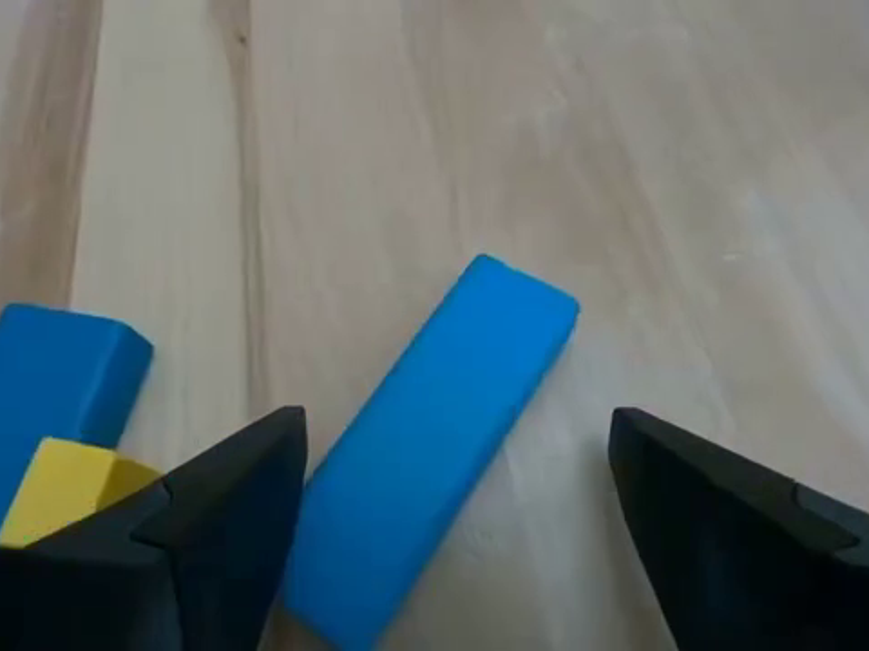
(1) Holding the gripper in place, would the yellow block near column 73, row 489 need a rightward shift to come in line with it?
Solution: Yes
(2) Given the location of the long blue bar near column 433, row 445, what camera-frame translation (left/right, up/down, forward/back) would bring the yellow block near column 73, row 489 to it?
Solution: Right 6.0 cm; up 0.6 cm; forward 0.8 cm
